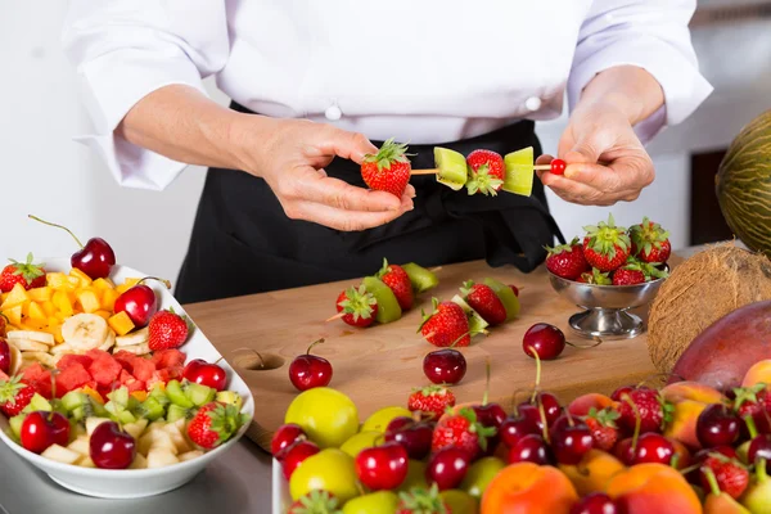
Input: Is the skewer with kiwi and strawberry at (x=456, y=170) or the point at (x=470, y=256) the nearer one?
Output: The skewer with kiwi and strawberry at (x=456, y=170)
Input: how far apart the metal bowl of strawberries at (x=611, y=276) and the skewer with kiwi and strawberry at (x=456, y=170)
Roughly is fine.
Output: 0.2 meters
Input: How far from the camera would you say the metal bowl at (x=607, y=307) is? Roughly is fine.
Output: 1.5 meters
